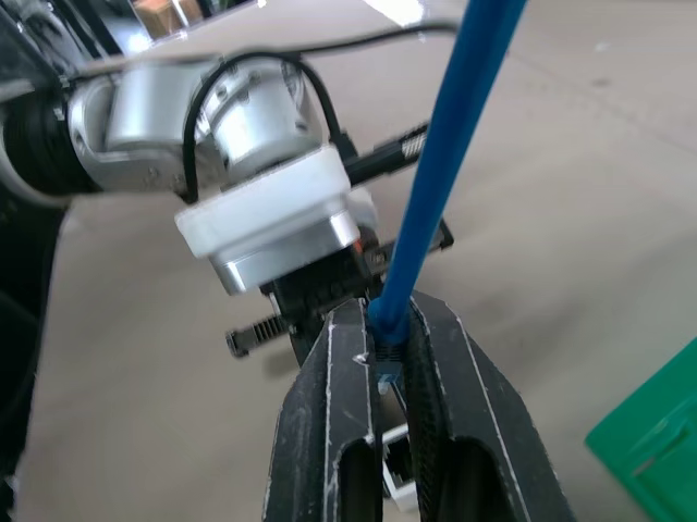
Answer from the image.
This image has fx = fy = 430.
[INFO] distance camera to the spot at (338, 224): 5 inches
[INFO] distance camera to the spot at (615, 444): 5 inches
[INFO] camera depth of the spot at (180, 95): 9 inches
